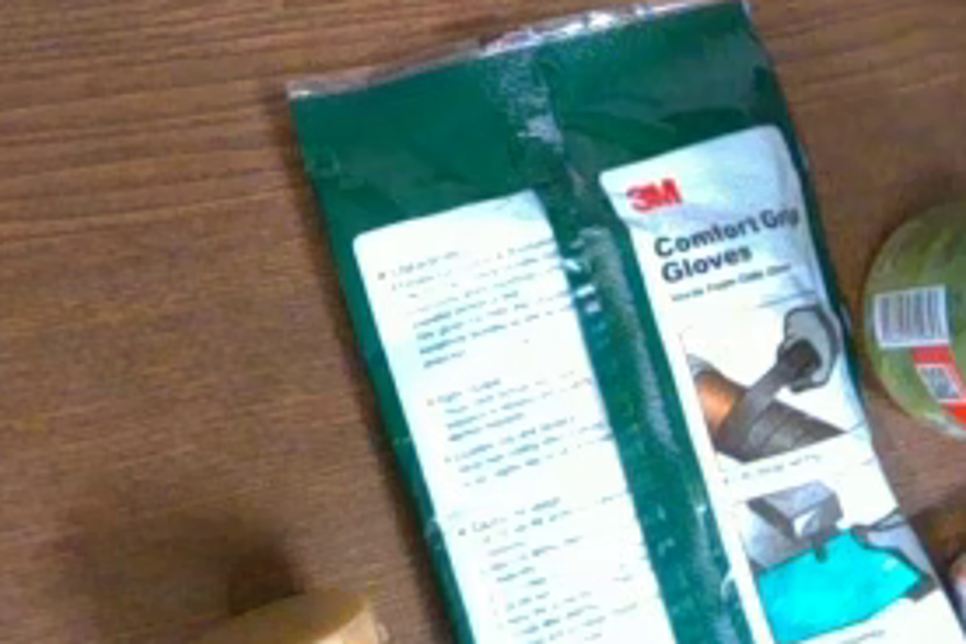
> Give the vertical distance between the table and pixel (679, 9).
0.0 cm
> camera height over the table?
30.4 cm
